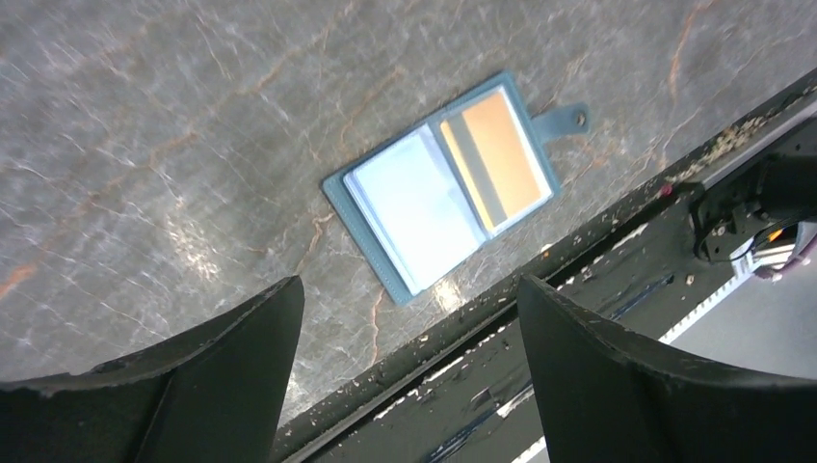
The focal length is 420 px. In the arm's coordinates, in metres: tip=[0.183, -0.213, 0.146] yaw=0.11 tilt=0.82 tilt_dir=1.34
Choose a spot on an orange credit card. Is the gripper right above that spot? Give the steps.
Orange credit card: pixel (495, 155)
Going straight down, the gripper lands at: (339, 238)
Error right in the picture ≈ 0.112 m
Error up in the picture ≈ 0.056 m
Picture right, in the arm's axes = (cos(yaw), sin(yaw)) = (cos(0.11), sin(0.11)) = (0.994, 0.110)
Picture up, in the arm's axes = (-sin(yaw), cos(yaw)) = (-0.110, 0.994)
Move = error right × picture right + error up × picture up = 0.112 × (0.994, 0.110) + 0.056 × (-0.110, 0.994) = (0.105, 0.068) m
Goal = tip + move = (0.183, -0.213) + (0.105, 0.068) = (0.288, -0.145) m
Length of the move = √(0.105² + 0.068²) = 0.125 m
Lined up (within 0.02 m)? 0.125 ≥ 0.02, so no
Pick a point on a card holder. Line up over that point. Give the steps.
Card holder: pixel (381, 232)
Going straight down, the gripper lands at: (339, 238)
Error right in the picture ≈ 0.026 m
Error up in the picture ≈ 0.004 m
Picture right, in the arm's axes = (cos(yaw), sin(yaw)) = (cos(0.11), sin(0.11)) = (0.994, 0.110)
Picture up, in the arm's axes = (-sin(yaw), cos(yaw)) = (-0.110, 0.994)
Move = error right × picture right + error up × picture up = 0.026 × (0.994, 0.110) + 0.004 × (-0.110, 0.994) = (0.025, 0.007) m
Goal = tip + move = (0.183, -0.213) + (0.025, 0.007) = (0.208, -0.206) m
Length of the move = √(0.025² + 0.007²) = 0.026 m
Already lined up (within 0.02 m)? 0.026 ≥ 0.02, so no
